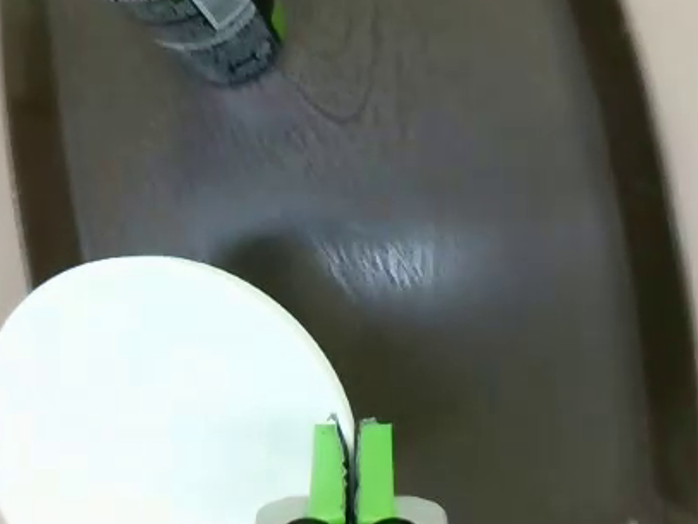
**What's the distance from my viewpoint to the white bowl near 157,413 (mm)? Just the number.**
160

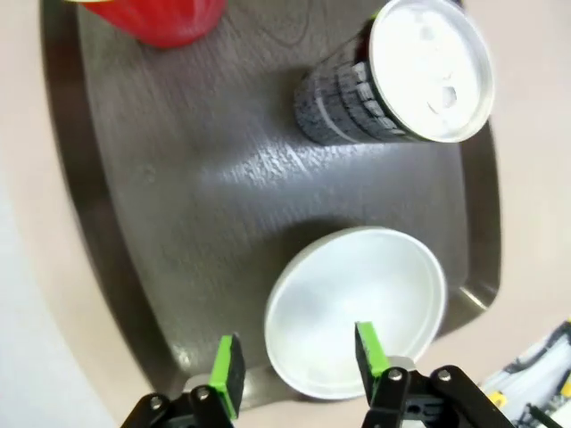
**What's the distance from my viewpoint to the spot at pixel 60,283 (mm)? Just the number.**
180

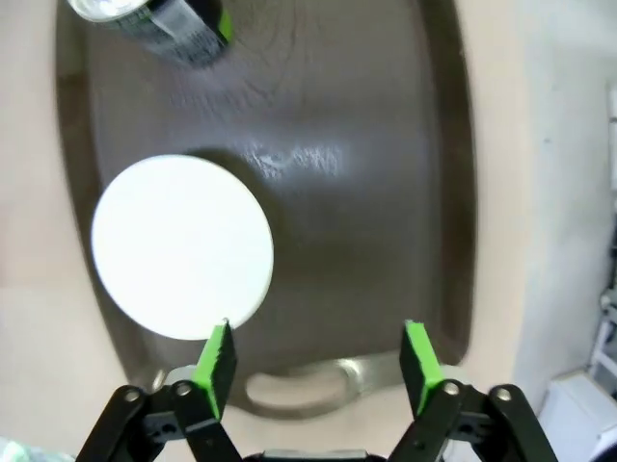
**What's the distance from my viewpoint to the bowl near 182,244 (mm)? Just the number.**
195

